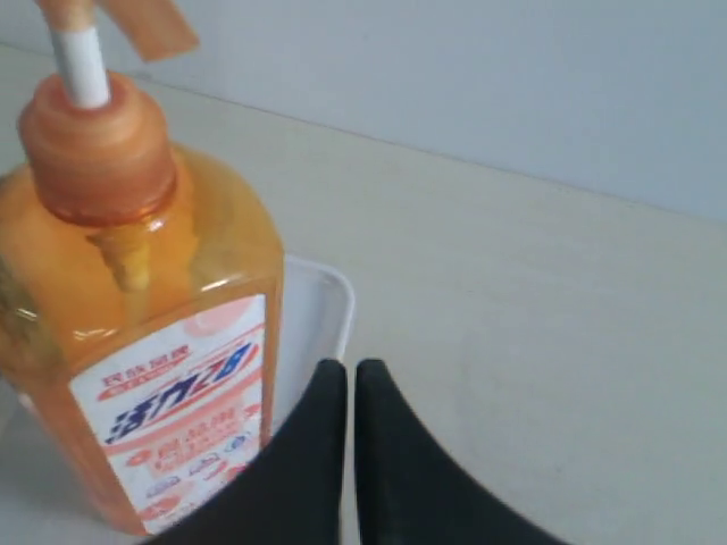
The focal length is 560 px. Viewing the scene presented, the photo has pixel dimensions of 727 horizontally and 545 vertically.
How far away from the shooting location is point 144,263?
0.163 metres

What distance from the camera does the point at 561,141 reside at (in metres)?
0.506

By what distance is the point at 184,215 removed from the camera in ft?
0.562

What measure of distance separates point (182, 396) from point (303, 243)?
25.6cm

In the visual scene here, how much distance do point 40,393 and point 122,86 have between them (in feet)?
0.310

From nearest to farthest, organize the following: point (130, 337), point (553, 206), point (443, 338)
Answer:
1. point (130, 337)
2. point (443, 338)
3. point (553, 206)

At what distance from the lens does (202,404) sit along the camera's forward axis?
22.1 centimetres

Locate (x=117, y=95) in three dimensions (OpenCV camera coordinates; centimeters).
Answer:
(-6.2, -3.9, 14.4)

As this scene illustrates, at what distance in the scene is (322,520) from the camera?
0.062 meters

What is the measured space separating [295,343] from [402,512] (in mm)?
332

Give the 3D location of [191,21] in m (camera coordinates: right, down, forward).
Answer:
(-0.150, -0.200, 0.498)

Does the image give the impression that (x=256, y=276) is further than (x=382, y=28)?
No

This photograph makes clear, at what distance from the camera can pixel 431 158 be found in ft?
1.811

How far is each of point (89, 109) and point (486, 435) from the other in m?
0.309

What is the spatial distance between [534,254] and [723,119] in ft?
0.597

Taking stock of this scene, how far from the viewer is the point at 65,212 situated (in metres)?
0.148

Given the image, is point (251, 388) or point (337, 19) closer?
point (251, 388)

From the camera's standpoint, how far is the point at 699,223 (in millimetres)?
537

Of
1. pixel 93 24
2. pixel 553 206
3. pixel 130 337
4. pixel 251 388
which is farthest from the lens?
pixel 553 206

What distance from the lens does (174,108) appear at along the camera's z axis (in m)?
0.546

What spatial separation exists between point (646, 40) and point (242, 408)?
391 mm

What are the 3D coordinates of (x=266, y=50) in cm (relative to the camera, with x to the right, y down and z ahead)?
(-8.5, -17.7, 50.3)

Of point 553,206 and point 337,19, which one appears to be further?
point 553,206
